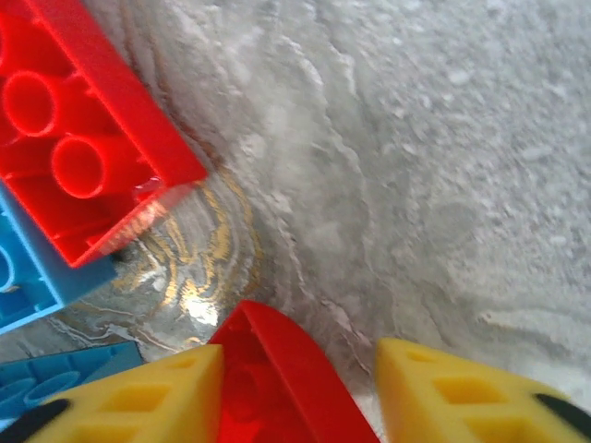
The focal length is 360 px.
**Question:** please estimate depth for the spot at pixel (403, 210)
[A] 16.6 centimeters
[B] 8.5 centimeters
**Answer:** B

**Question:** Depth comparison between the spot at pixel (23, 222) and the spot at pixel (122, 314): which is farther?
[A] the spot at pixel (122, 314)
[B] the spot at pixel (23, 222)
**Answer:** A

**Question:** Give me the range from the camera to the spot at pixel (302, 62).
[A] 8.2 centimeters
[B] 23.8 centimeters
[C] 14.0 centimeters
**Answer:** A

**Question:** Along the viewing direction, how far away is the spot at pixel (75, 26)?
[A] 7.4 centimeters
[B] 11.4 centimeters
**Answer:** A

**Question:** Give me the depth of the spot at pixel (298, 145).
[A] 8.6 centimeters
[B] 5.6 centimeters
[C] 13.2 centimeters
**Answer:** A

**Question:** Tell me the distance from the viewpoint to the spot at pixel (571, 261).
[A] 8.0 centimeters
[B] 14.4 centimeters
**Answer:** A

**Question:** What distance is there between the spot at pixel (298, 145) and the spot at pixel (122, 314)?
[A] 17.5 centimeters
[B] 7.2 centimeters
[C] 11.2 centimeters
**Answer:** B

